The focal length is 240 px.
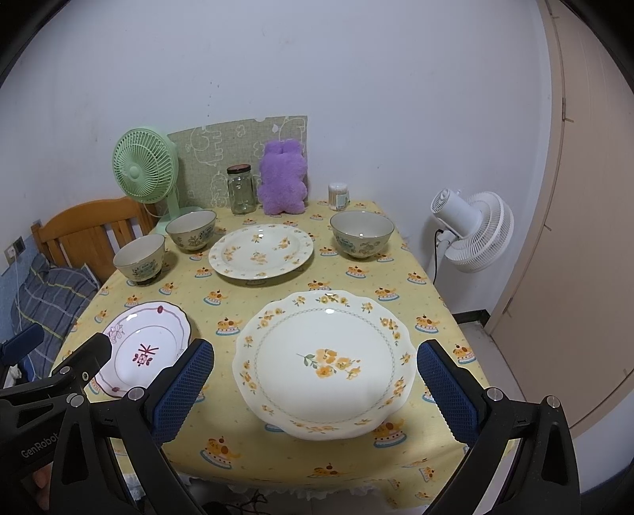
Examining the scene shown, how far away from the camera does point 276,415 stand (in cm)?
21.1

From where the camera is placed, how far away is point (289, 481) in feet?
0.562

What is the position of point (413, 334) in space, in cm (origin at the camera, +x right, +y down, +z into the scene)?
(14.1, 9.1, 32.4)

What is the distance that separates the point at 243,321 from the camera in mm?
350

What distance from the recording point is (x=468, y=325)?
1.221 m

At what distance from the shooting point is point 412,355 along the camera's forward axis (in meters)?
0.257

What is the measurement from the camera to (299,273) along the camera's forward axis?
45.0cm

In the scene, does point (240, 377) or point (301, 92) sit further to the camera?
point (301, 92)

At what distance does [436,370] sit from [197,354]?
10.0cm

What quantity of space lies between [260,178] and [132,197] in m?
0.379

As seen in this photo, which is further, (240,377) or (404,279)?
(404,279)

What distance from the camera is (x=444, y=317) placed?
13.71 inches

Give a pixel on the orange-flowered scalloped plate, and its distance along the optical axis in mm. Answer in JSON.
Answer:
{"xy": [323, 361], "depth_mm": 289}

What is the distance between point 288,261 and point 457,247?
56.6 centimetres

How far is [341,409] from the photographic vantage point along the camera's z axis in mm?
232

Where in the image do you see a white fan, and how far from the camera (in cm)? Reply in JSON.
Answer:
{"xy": [475, 234], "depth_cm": 62.1}

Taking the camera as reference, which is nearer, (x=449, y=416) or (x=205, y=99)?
(x=449, y=416)

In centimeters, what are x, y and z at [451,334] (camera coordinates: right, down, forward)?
(20.6, 9.4, 31.9)

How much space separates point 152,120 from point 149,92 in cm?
10.7
